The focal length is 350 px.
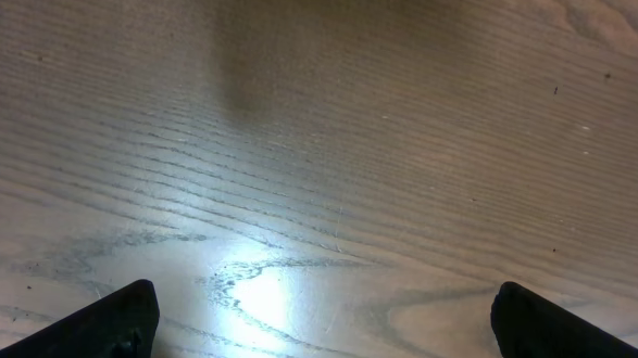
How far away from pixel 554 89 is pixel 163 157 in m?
0.253

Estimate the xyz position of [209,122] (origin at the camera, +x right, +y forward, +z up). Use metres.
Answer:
(-0.063, 0.202, 0.033)

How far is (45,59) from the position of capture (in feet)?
0.591

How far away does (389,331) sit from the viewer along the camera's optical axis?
0.862 ft

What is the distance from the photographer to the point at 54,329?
69 mm

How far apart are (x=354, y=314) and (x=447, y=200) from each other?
0.104m

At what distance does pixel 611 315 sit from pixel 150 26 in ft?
1.334

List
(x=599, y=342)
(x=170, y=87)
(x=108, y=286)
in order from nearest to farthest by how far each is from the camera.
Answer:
(x=599, y=342) < (x=170, y=87) < (x=108, y=286)

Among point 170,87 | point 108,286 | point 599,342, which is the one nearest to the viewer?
point 599,342

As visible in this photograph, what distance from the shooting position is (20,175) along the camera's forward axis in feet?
0.634

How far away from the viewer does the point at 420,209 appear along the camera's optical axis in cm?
23.9

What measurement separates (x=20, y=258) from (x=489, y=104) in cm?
30.1

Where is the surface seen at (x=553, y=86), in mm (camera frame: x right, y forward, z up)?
(156, 231, 62)

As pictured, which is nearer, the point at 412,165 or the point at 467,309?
the point at 412,165

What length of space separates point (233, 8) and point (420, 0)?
106mm

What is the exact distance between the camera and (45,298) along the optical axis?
0.215 meters

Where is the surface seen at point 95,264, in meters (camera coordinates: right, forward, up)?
(-0.136, 0.214, -0.052)

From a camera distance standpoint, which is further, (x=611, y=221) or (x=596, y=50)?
(x=611, y=221)

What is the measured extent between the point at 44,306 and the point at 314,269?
168 millimetres

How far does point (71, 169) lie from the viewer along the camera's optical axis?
19.7 centimetres

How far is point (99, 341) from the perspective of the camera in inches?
3.02

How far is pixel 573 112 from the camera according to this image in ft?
0.782

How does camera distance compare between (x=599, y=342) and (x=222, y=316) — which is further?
(x=222, y=316)
